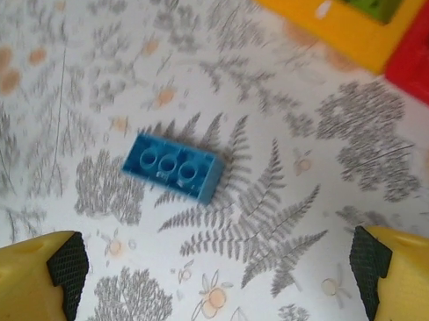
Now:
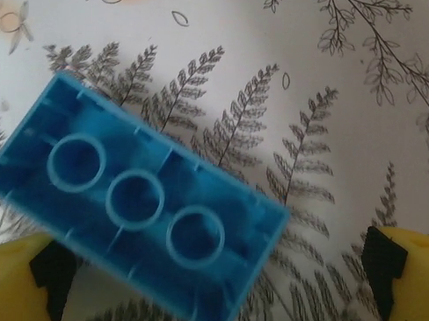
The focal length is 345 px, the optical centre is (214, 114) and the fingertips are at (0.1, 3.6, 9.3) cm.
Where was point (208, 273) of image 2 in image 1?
[192, 183]
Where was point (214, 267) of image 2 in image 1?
[194, 181]
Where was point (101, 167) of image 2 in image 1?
[156, 158]
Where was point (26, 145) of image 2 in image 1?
[132, 158]
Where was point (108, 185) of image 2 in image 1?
[159, 162]
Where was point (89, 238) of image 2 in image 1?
[154, 179]
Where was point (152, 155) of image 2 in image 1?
[174, 152]
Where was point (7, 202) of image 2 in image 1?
[129, 174]
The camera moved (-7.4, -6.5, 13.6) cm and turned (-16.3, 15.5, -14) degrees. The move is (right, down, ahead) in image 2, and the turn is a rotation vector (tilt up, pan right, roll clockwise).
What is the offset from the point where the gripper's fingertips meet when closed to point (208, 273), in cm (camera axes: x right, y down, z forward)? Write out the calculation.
In image 1: (192, 183)
Lens distortion: small
Without the rotation = (192, 183) rotated by (16.3, -15.5, 14) degrees = (91, 66)
Shift in y = 66 − 273 = -207 px
Pixels from centre = 66 − 114 = -48 px
Depth = (focal length × move down − pixels from centre × move ahead) ÷ shift = (345 × (-6.5) − (-48) × 13.6) ÷ (-207) = (-2242.5 − (-652.8)) ÷ (-207) = -1589.7 ÷ (-207) = 7.7 cm
Right of the camera = (x − centre x) × depth ÷ focal length = (208 − 214) × 7.7 ÷ 345 = -0.1 cm
Down from the camera = (y − centre y) × depth ÷ focal length = (273 − 114) × 7.7 ÷ 345 = 3.5 cm
From the fingertips = (right, down, depth) − fingertips = (-0.1, 3.5, 7.7) − (0.1, 3.6, 9.3) = (-0.2, -0.1, -1.6) cm
Would closing now pinch that exact spot? yes
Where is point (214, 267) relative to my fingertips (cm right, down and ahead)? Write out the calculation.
In image 1: (194, 181)
Lens distortion: small
Without the rotation = (194, 181) rotated by (16.3, -15.5, 14) degrees = (93, 64)
Shift in y = 64 − 267 = -203 px
Pixels from centre = 64 − 114 = -50 px
Depth = (focal length × move down − pixels from centre × move ahead) ÷ shift = (345 × (-6.5) − (-50) × 13.6) ÷ (-203) = (-2242.5 − (-680)) ÷ (-203) = -1562.5 ÷ (-203) = 7.7 cm
Right of the camera = (x − centre x) × depth ÷ focal length = (214 − 214) × 7.7 ÷ 345 = 0.0 cm
Down from the camera = (y − centre y) × depth ÷ focal length = (267 − 114) × 7.7 ÷ 345 = 3.4 cm
From the fingertips = (right, down, depth) − fingertips = (0.0, 3.4, 7.7) − (0.1, 3.6, 9.3) = (-0.1, -0.2, -1.6) cm
Would closing now pinch that exact spot? yes
